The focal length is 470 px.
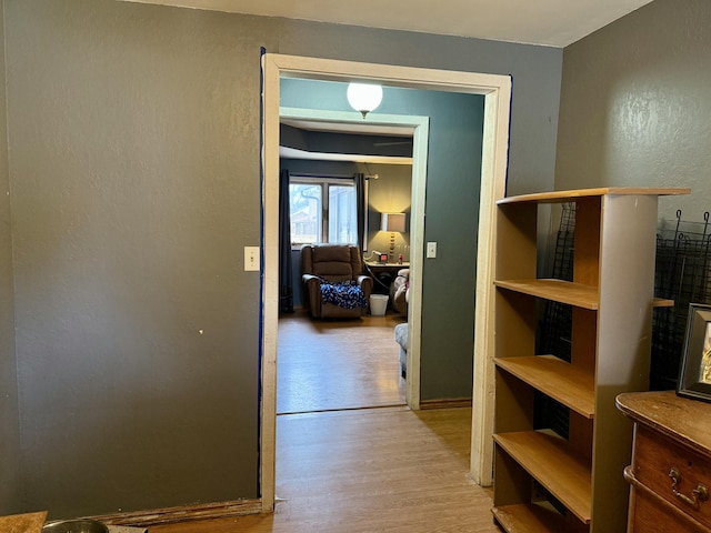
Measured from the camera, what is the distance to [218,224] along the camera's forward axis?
2.03 m

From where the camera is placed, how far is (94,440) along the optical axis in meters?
1.99

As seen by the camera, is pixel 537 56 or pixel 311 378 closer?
pixel 537 56

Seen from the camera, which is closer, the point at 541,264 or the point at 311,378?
the point at 541,264

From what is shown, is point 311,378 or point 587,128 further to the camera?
point 311,378

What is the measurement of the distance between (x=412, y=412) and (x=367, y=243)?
14.3 ft

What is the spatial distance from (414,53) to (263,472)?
6.70 ft

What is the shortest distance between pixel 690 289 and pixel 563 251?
69 cm

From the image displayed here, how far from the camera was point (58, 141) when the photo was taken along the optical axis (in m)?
1.85

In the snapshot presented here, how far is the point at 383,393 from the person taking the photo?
366 cm

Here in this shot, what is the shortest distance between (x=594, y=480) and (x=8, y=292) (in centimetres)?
221

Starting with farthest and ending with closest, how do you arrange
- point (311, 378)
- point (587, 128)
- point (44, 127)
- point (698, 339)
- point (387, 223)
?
point (387, 223), point (311, 378), point (587, 128), point (44, 127), point (698, 339)

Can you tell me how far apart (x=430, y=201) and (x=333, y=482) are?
1.89m

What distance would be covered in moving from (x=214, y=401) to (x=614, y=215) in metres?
1.74

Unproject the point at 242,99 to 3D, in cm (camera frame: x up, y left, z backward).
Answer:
(71, 48, -200)

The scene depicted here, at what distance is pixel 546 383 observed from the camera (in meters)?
1.80

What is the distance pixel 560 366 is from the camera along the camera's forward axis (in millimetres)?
1998

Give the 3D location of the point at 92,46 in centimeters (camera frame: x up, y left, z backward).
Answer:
(87, 104, -185)

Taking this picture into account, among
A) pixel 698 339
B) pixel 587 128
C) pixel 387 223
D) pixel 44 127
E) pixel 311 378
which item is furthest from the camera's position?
pixel 387 223

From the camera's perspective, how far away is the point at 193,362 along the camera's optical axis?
6.75ft

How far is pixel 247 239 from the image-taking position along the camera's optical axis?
6.77 feet

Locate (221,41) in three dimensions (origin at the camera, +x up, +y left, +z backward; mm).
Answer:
(938, 558, -1958)

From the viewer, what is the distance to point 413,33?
83.9 inches
